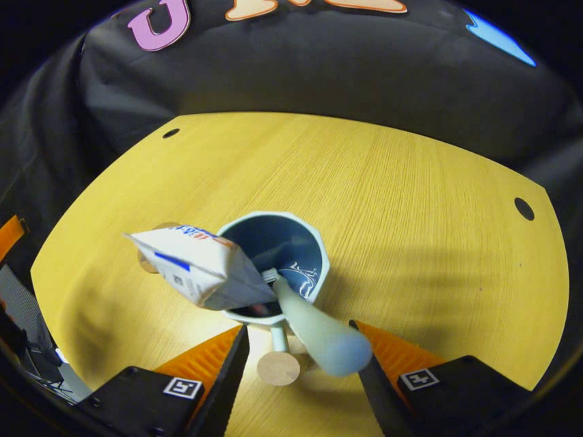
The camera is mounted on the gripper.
**Of the two, the surface at (x=433, y=360) and the surface at (x=335, y=173), which one is farther back?
1. the surface at (x=433, y=360) 2. the surface at (x=335, y=173)**
2.

**Of the two, the surface at (x=222, y=143) and the surface at (x=240, y=228), which one is farther back?
1. the surface at (x=240, y=228) 2. the surface at (x=222, y=143)**
2.

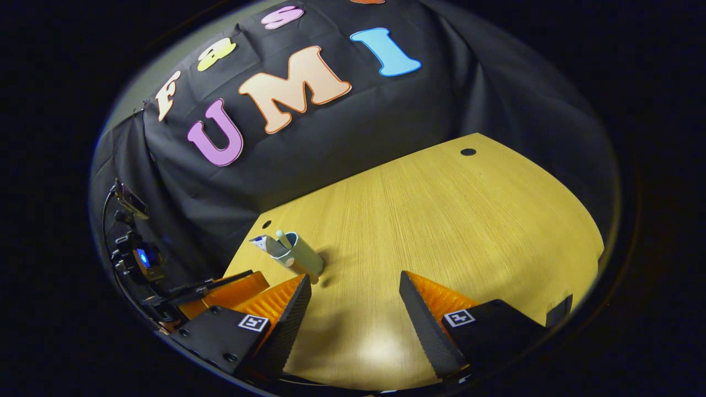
**Of the two, the surface at (x=235, y=143) and the surface at (x=471, y=223), which one is farther back?
1. the surface at (x=471, y=223) 2. the surface at (x=235, y=143)**
2.

**Of the two, the surface at (x=376, y=160) and the surface at (x=291, y=252), which one is farther back?
1. the surface at (x=376, y=160) 2. the surface at (x=291, y=252)**
1.

